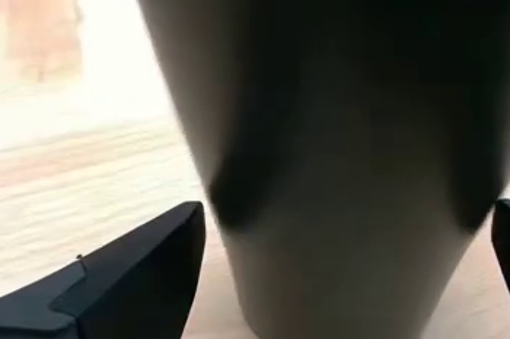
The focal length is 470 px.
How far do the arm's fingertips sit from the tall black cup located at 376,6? Around 2.8 in to the tall black cup located at 376,6.
